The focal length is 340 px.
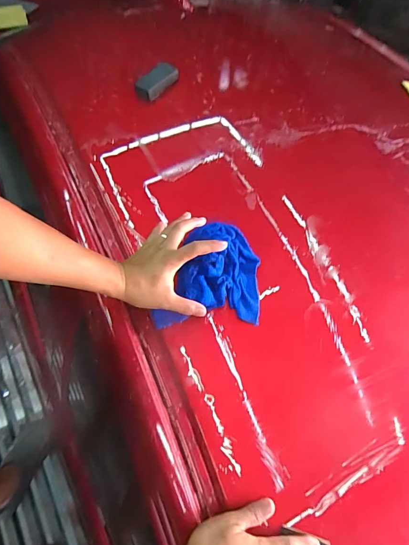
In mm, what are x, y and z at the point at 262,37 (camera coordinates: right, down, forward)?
(208, -833, 1227)

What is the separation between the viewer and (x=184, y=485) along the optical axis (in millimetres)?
475

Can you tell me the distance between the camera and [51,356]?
1.314 m

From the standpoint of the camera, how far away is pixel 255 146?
0.743 metres

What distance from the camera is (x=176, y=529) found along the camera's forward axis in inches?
18.74

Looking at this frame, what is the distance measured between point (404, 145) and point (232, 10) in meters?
0.822

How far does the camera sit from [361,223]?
669 millimetres

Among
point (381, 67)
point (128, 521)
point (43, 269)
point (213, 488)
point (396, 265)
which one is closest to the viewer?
point (43, 269)

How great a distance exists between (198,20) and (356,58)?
1.849ft

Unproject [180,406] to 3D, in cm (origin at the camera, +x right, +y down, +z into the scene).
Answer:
(-3.6, 20.5, 51.5)

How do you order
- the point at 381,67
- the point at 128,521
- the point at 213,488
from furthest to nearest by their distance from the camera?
the point at 381,67
the point at 128,521
the point at 213,488

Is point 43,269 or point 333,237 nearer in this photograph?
point 43,269

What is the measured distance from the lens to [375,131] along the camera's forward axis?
2.618ft

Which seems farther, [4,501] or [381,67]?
[381,67]

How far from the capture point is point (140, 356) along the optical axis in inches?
20.81

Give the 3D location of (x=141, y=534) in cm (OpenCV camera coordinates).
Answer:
(-18.3, 76.9, 97.9)

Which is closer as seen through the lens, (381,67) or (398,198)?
(398,198)

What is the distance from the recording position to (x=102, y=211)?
665 mm

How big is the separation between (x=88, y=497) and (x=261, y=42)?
5.374 ft

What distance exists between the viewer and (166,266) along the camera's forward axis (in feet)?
1.638

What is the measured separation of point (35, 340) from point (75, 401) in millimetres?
295

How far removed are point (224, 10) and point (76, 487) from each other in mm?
1664

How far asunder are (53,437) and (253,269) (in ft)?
3.177
